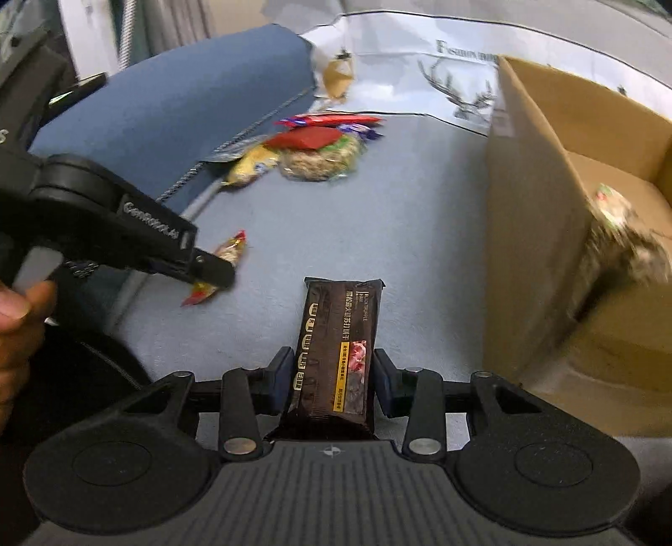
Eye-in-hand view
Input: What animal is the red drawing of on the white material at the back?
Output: The drawing isn't red; it's a dark grey or black picture of a deer's head with antlers.
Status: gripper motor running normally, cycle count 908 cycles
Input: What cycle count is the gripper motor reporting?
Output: The gripper motor reports 908 cycles.
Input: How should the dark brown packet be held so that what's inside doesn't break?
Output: Gently, with a light grip
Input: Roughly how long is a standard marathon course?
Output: About 42.2 kilometres
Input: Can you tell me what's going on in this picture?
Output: A black gripper is closed around a dark brown snack packet on a grey surface, with other colourful wrapped snacks, a cardboard box and a second black gripper device nearby.
Input: Work out how far the dark brown biscuit packet at (336, 336) is from the camera's viewpoint.
Output: ~14.2 cm
